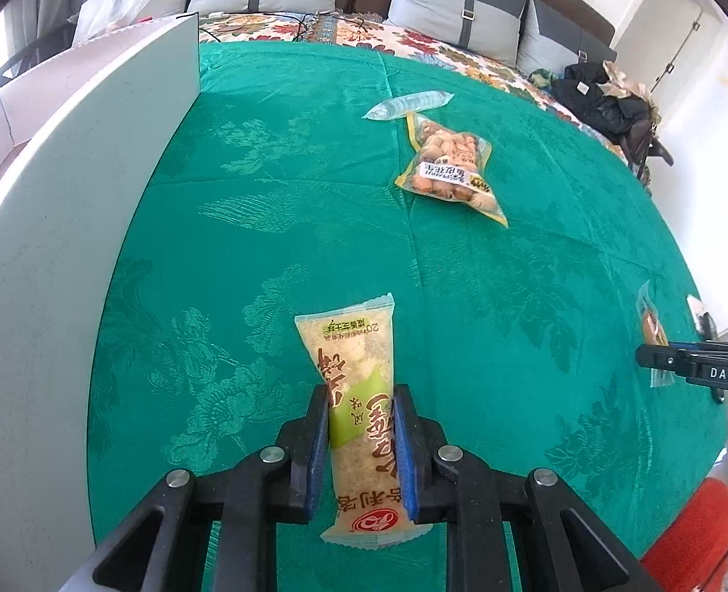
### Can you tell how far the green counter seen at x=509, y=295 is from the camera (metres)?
0.206 m

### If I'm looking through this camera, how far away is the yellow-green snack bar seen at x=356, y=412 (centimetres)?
10.6 cm

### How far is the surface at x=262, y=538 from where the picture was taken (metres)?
0.045 m

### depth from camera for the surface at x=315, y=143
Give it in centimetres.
23.9 cm

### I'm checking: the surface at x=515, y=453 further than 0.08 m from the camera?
Yep

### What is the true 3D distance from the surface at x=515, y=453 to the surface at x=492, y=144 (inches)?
12.5 in

